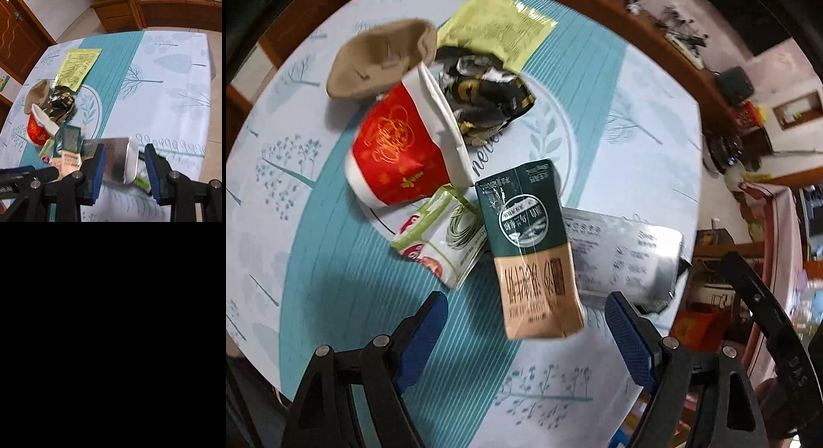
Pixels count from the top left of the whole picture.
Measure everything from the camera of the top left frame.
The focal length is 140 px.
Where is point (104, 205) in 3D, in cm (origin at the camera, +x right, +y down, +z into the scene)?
(-1.4, 15.9, 20.1)

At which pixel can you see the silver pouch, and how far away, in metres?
[117, 159], 0.175 metres

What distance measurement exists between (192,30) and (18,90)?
2.334m

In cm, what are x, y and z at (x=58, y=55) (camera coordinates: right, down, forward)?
(-20.7, -21.6, 49.6)

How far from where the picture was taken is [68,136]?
0.757 feet

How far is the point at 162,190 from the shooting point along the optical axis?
0.211 feet

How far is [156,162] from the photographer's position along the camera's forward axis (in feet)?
0.285

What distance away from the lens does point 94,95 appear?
0.316m

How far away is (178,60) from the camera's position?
0.268 metres

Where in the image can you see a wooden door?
(2,21)

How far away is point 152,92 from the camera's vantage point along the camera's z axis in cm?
26.0

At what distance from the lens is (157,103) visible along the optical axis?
9.69 inches

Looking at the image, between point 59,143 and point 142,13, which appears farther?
point 142,13

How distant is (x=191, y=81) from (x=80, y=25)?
2572 millimetres

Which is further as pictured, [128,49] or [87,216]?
[128,49]

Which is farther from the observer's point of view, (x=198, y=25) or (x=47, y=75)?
(x=198, y=25)

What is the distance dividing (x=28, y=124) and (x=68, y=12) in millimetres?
2688

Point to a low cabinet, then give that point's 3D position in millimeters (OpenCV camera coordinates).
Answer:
(194, 9), at (780, -1002, 932)

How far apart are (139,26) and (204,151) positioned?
1558 mm

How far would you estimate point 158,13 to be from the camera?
1175mm
